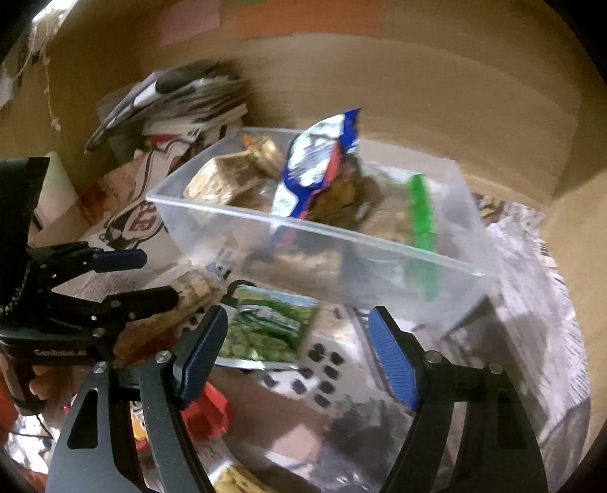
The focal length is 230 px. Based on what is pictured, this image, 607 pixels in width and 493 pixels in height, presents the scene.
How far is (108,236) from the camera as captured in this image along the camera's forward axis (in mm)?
229

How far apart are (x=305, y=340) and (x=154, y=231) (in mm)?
208

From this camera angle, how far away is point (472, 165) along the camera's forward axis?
9.59 inches

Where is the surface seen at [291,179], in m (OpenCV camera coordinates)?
(-0.004, -0.046, 0.143)

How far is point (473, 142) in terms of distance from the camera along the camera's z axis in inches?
8.71

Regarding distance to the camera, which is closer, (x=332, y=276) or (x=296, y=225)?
(x=296, y=225)

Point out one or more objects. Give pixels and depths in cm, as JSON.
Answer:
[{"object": "green seal strip", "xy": [419, 212], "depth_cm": 11.4}]

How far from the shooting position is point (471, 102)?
186 mm

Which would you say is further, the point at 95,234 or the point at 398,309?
the point at 95,234

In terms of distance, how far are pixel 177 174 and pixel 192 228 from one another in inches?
2.39

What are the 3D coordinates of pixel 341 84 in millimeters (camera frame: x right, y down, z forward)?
(58, -221, 249)

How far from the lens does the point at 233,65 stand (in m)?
0.268

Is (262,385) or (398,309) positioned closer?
(262,385)

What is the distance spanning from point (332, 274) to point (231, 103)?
0.278 metres

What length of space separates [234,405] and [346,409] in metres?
0.068

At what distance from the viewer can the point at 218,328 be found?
0.099 m

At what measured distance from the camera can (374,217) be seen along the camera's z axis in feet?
0.472

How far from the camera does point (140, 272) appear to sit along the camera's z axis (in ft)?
0.638
